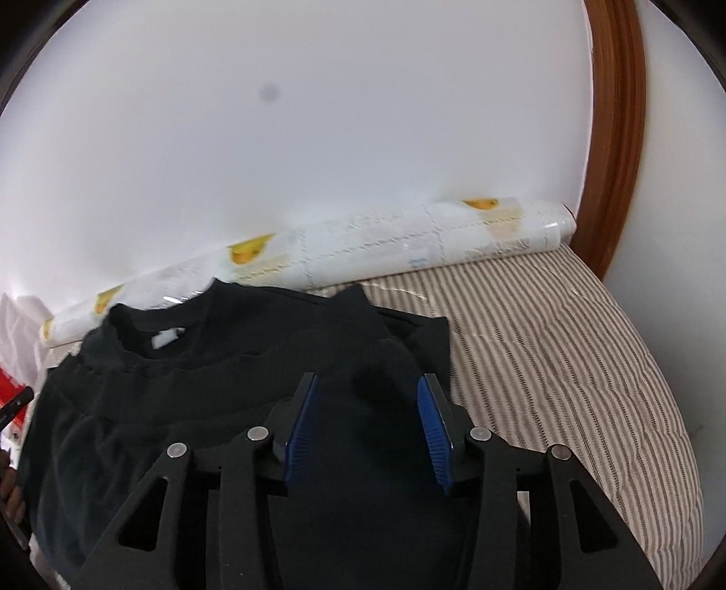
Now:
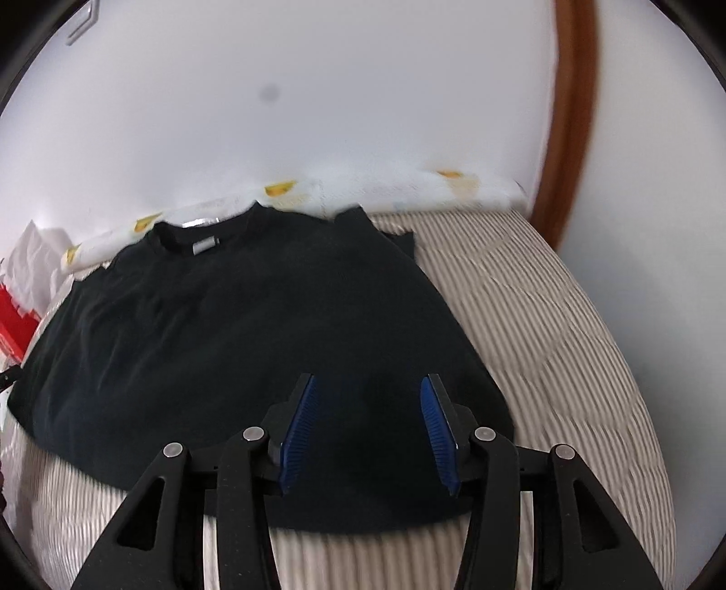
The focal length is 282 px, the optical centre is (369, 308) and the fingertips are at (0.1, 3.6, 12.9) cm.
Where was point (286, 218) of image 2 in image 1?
[257, 298]
